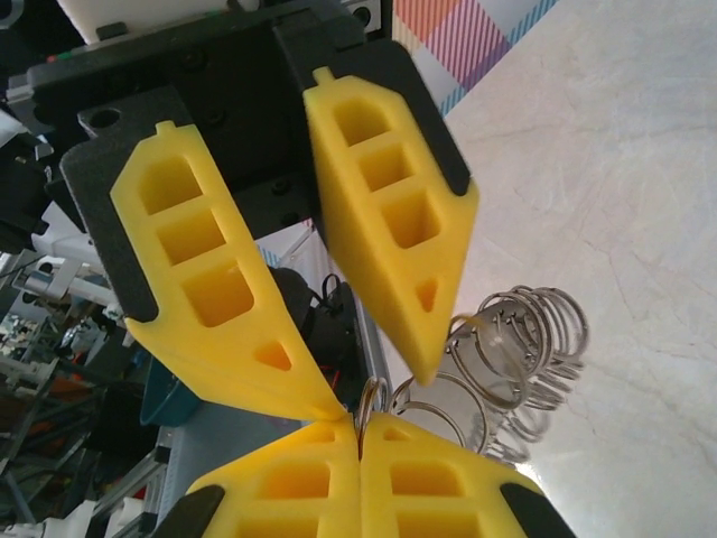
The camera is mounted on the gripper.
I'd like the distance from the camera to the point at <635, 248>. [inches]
12.9
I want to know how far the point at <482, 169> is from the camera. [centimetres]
51.0
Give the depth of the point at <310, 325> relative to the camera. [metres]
0.495
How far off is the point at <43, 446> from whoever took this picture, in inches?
109.3
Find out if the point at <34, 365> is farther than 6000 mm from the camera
no
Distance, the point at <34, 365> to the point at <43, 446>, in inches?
21.5
